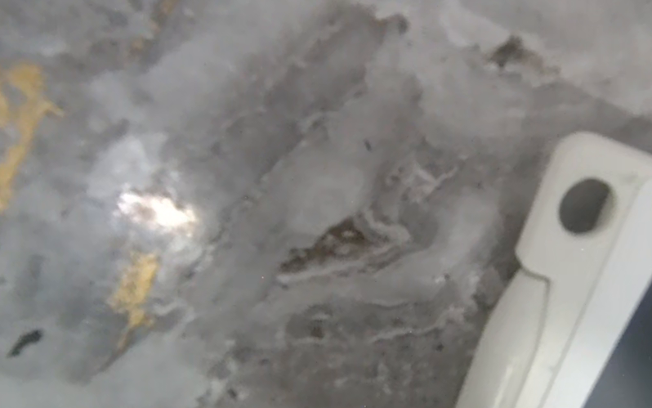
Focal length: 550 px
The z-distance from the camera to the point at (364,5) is 0.063 m.
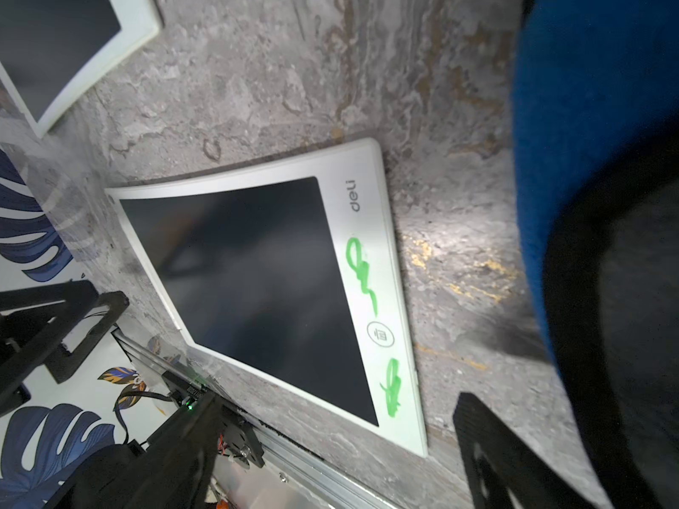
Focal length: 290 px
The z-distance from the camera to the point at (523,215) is 0.075 m.
